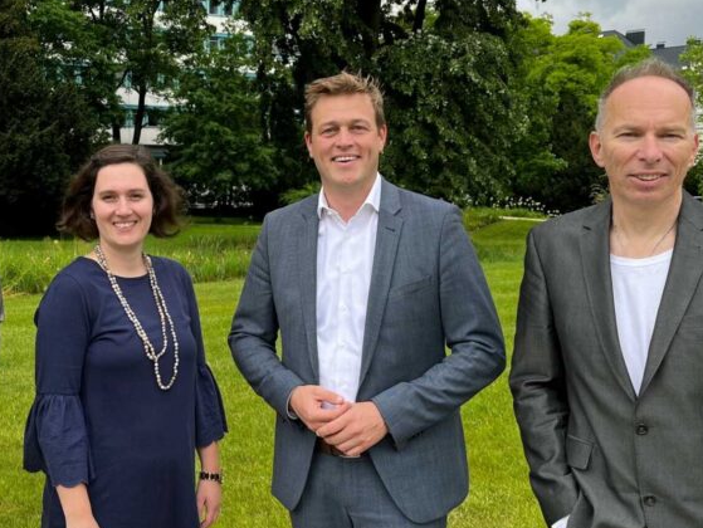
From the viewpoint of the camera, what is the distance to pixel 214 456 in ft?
10.6

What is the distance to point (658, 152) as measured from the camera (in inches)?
96.4

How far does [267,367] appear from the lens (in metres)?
2.99

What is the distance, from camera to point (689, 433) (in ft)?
8.07

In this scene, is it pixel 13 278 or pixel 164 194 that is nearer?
pixel 164 194

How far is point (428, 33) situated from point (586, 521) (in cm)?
2012

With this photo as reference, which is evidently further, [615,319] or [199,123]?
[199,123]

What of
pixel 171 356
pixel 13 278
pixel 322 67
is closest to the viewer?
pixel 171 356

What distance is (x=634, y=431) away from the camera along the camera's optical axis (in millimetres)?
2509

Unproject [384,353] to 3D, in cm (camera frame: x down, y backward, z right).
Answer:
(29, -290, 10)

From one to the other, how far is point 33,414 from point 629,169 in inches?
77.2

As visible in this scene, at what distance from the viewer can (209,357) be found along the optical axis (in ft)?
34.8

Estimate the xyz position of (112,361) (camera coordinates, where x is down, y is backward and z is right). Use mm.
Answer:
(318, -2811, -778)

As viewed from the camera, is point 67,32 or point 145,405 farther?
point 67,32

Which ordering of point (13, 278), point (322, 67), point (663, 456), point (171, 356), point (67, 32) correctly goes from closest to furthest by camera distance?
1. point (663, 456)
2. point (171, 356)
3. point (13, 278)
4. point (322, 67)
5. point (67, 32)

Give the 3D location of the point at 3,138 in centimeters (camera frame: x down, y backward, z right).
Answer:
(-468, -3177, -1304)

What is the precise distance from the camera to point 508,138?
23.1 metres

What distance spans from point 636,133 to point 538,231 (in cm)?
42

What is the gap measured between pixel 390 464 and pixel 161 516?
79cm

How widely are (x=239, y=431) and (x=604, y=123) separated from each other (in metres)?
5.75

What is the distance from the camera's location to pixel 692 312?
7.97 feet

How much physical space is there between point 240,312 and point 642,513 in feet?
4.79

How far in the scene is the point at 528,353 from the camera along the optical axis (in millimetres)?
2701
